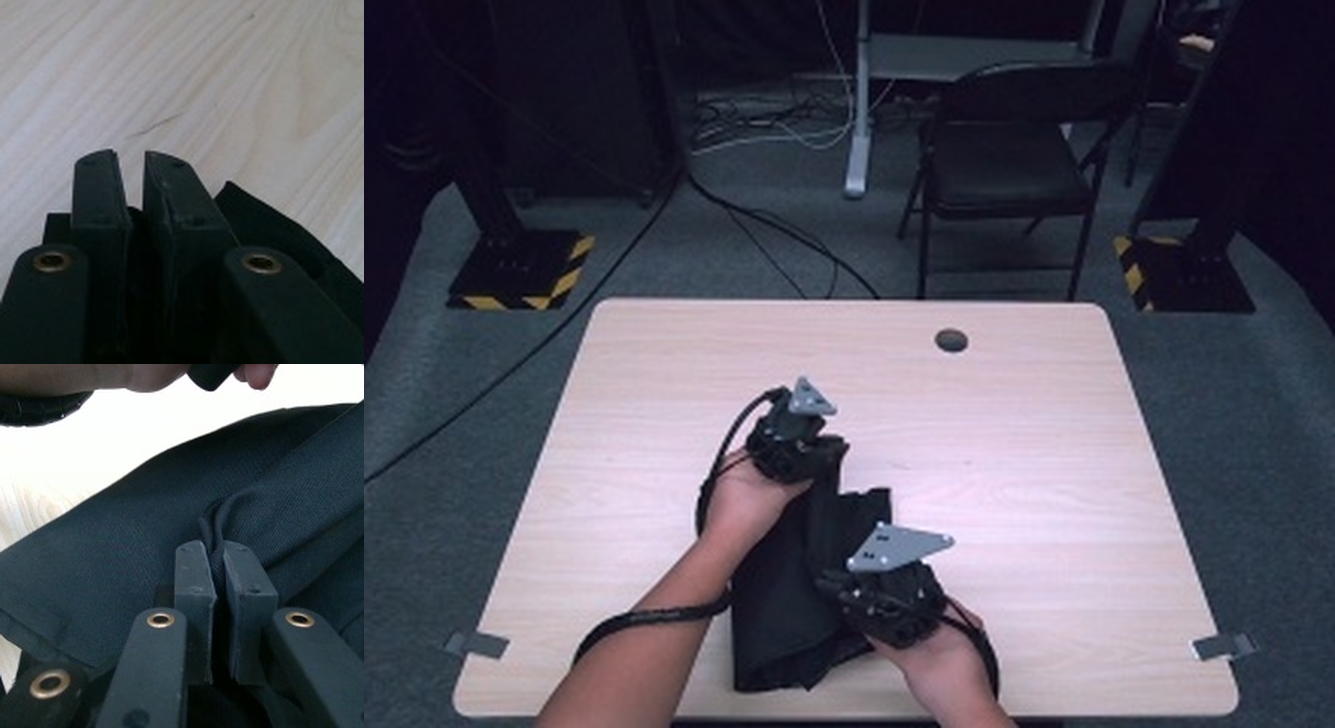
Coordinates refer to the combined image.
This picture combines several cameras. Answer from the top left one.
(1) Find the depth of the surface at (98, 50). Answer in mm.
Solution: 231 mm
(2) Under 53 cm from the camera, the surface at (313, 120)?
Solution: yes
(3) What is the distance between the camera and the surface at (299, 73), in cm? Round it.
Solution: 24 cm
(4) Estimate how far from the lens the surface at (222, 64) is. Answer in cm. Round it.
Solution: 24 cm
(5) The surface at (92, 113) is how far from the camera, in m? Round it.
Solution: 0.21 m
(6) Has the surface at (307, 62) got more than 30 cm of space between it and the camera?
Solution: no
